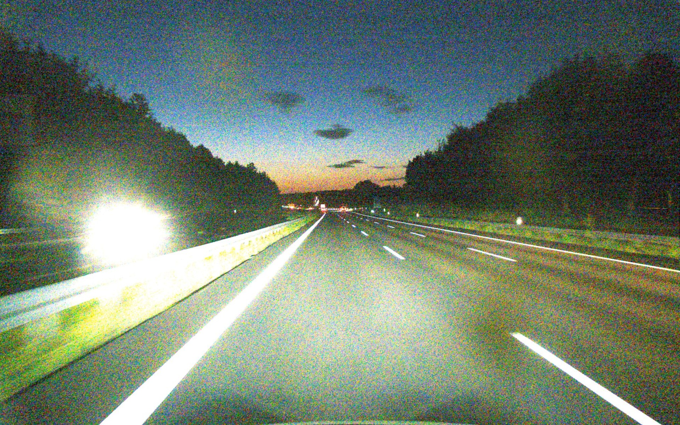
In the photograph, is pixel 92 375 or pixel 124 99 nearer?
pixel 92 375

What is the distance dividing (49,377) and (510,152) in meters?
47.5

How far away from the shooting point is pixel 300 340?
22.3ft

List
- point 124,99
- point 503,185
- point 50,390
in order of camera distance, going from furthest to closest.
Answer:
point 124,99 > point 503,185 > point 50,390

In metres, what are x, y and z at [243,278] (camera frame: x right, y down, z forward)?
(-2.32, 1.50, 12.96)

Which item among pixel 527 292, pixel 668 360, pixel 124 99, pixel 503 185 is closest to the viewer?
pixel 668 360

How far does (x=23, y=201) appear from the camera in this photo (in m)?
49.2

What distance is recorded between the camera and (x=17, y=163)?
155ft

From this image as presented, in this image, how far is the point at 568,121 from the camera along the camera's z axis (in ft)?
143

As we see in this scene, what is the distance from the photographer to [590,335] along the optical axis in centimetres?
726

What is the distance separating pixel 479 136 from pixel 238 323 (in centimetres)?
6449

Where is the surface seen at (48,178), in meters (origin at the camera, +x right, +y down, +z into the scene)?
(-27.75, -2.73, 53.44)

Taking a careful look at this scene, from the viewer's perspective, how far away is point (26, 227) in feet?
157

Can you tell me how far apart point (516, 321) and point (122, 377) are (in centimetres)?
544

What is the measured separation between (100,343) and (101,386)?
189 centimetres

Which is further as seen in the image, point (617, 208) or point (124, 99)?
point (124, 99)

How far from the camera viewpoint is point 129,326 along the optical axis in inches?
292

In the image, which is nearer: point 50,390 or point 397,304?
point 50,390

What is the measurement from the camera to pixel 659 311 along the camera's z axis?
30.6 feet

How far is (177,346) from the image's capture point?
21.1 ft

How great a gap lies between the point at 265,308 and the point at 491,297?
164 inches

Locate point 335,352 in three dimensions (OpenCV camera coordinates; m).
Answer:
(-0.10, 1.50, 6.26)

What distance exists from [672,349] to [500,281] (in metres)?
6.40
